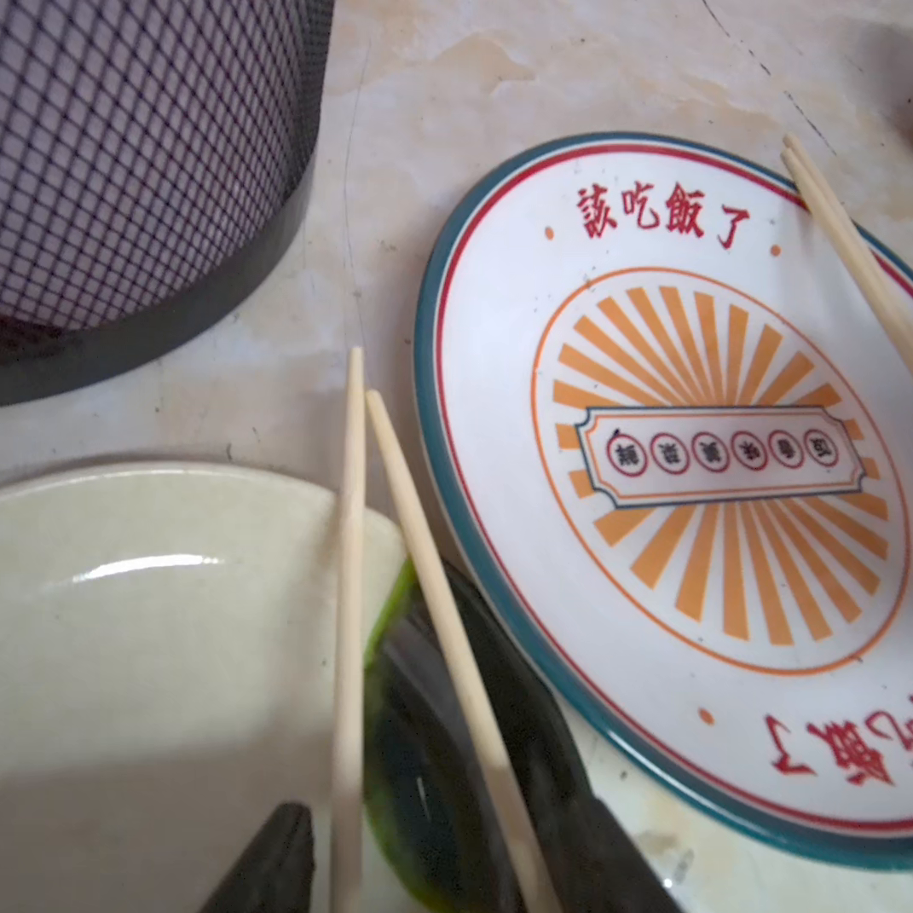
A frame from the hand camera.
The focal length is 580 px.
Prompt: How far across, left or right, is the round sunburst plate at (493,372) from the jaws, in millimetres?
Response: 15 right

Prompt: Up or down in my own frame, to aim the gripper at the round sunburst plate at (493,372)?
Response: up

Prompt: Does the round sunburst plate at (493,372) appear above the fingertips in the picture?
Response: yes

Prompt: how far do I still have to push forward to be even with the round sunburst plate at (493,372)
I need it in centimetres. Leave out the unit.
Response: 8.9

